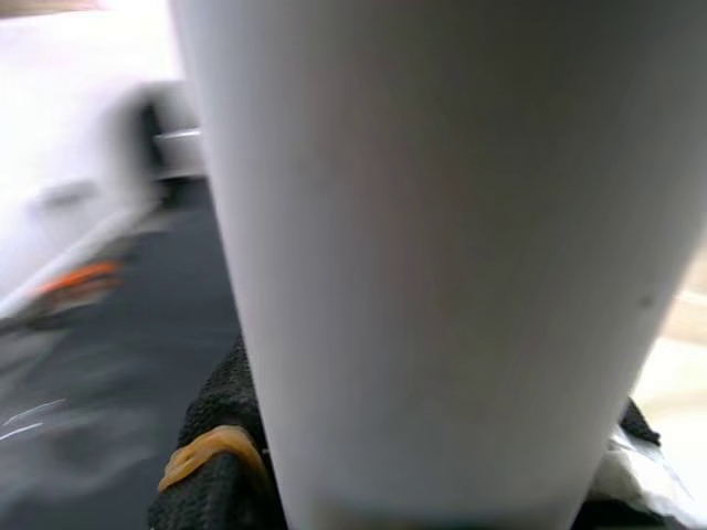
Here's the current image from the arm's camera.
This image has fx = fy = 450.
Q1. Is the gap between the camera and the leg near (421,253) smaller than 10 mm?
A1. No.

Q2. Between the spot at pixel (467,257) and the leg near (421,253), how far is it?
A2. Close to 3 mm.

Q3. What's the range from the camera to the spot at pixel (654,129)?
A3. Roughly 29 mm.

Q4. For this image, determine the depth of the spot at pixel (208,455).
A4. It's 57 mm away.

Q5. How far is the spot at pixel (554,198) from me, looking through this camera?
A5. 31 mm or so.

